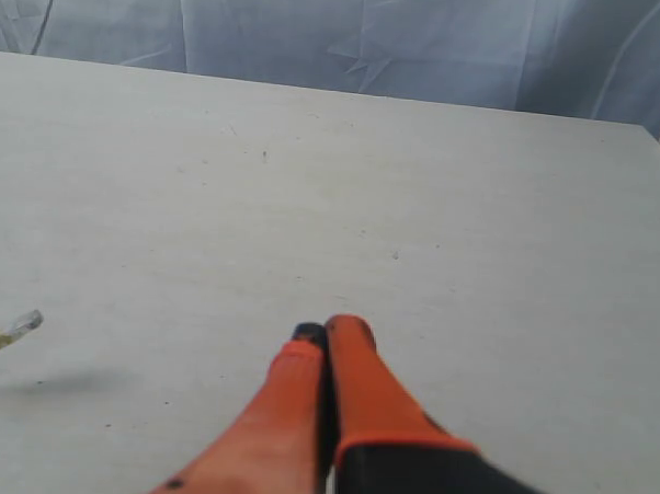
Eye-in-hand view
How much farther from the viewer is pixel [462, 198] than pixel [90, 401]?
approx. 19.7 cm
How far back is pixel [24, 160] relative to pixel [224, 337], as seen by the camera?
approx. 12.9 cm
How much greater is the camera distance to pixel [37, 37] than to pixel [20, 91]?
approx. 22.3 cm
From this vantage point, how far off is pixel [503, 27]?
approx. 69.5 cm
